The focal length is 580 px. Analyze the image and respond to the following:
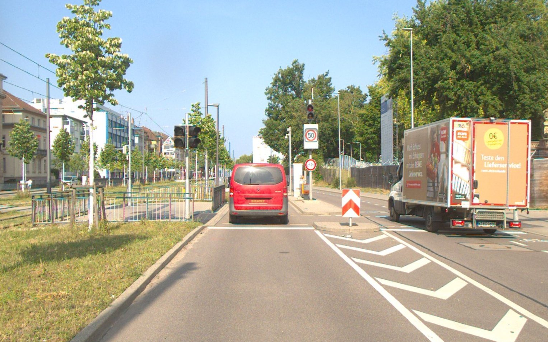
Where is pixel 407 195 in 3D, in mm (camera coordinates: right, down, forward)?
(4279, 740, 18654)

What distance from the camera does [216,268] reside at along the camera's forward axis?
959cm

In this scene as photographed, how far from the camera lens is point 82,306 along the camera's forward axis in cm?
620

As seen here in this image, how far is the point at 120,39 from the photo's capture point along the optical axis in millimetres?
14703

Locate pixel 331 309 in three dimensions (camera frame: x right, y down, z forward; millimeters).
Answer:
(662, 1525, 6712)

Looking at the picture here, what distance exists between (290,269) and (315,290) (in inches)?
69.0

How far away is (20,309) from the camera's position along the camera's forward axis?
6207 mm

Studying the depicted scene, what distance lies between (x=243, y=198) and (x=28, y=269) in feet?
29.5

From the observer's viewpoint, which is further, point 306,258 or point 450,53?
point 450,53

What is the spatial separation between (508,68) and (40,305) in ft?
137

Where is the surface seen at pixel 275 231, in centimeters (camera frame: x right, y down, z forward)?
(4, 159, 1601)

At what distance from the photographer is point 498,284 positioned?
8.32 meters

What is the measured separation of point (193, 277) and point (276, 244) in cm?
460

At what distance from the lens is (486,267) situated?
10.1 m

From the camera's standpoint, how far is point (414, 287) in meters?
8.07

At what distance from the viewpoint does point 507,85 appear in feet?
144

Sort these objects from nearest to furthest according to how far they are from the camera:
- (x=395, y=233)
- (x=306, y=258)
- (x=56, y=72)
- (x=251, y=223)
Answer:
(x=306, y=258)
(x=56, y=72)
(x=395, y=233)
(x=251, y=223)

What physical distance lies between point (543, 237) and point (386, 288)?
9.62 m

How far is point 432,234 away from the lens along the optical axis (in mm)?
15570

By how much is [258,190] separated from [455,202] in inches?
221

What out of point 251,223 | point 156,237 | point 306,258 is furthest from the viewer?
point 251,223

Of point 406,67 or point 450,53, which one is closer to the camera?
point 450,53
